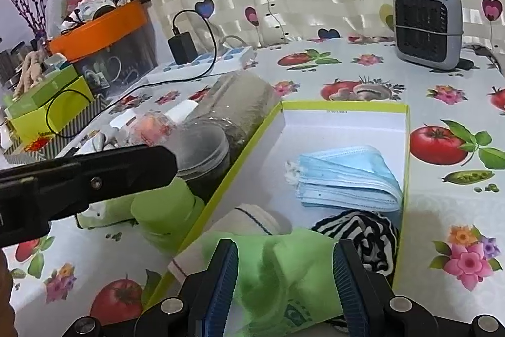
Query: Suppose a robot must pull the masks, not push it, so it lines up with the image centre. Which side of the masks should the gripper hold, left or right?
Result: left
Query: Pulling the masks toward the side edge of the photo it's farthest from: right or left?
Result: left
